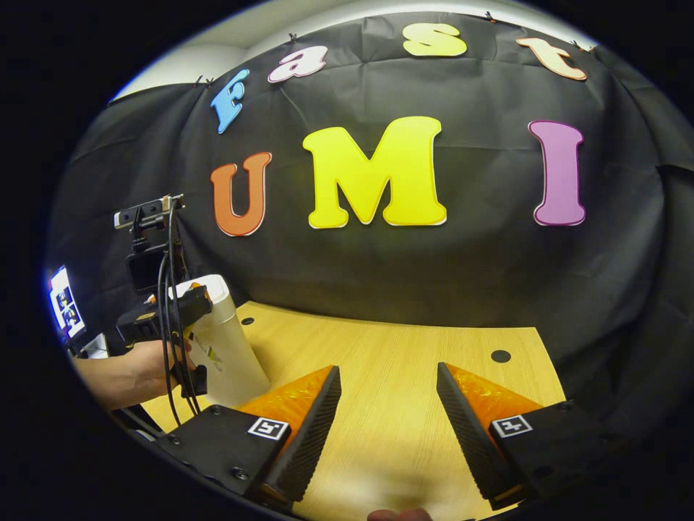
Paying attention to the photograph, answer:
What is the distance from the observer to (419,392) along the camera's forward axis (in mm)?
400

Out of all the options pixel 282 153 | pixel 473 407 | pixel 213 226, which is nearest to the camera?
pixel 473 407

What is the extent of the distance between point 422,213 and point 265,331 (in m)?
0.63

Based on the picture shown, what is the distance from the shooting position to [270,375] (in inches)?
19.84

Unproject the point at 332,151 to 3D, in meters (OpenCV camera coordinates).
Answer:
(-0.050, -0.317, 0.537)

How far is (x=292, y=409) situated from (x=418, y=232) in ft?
1.61

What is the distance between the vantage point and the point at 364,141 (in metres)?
0.50

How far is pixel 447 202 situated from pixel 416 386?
18.46 inches

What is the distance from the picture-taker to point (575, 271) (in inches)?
14.14

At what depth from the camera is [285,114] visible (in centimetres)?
56.2

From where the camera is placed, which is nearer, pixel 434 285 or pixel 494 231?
pixel 494 231

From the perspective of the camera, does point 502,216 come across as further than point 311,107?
No

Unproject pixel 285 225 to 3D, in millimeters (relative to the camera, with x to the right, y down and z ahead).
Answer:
(-183, -117, 662)

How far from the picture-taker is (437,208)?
47.3 centimetres

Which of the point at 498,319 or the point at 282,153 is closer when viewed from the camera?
the point at 498,319

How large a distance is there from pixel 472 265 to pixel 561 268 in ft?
0.80

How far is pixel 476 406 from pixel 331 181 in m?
0.58

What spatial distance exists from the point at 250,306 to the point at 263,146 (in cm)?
69.4

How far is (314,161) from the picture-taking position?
1.858 ft

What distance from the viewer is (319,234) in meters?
0.63

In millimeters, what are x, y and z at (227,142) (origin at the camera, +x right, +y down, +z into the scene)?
(-476, -493, 676)

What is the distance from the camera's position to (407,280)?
1.885ft

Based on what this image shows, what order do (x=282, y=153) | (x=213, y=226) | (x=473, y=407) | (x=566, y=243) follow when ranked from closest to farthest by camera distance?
(x=473, y=407), (x=566, y=243), (x=282, y=153), (x=213, y=226)
